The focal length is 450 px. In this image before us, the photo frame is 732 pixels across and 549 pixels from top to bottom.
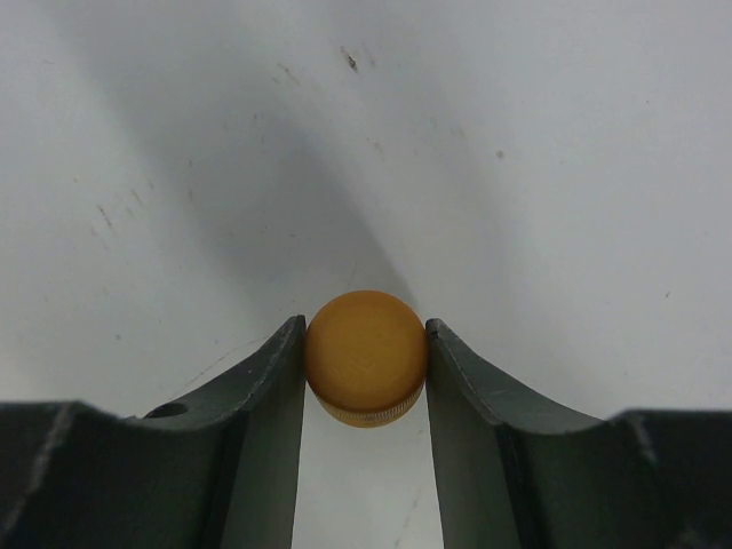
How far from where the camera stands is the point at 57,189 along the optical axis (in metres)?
0.165

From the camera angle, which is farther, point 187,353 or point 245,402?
point 187,353

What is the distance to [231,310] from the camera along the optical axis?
167 mm

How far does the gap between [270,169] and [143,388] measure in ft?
0.321

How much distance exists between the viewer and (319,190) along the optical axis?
161 mm

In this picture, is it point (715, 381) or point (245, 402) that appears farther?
point (715, 381)

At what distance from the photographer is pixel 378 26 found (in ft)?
0.503

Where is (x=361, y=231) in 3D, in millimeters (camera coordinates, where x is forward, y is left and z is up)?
(162, 3, 16)

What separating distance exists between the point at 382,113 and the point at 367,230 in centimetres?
4.1

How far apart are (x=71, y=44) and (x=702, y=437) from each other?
0.676 ft

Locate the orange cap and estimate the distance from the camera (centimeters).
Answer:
(366, 356), 12.6 centimeters

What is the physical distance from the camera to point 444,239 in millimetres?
161

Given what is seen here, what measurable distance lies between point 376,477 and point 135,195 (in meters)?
0.141

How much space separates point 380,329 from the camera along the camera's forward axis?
0.424ft

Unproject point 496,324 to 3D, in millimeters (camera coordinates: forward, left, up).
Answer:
(165, -46, -17)

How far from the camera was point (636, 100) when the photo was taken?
15.3 centimetres

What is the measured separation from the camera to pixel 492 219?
0.525 feet

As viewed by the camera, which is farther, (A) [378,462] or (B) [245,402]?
(A) [378,462]
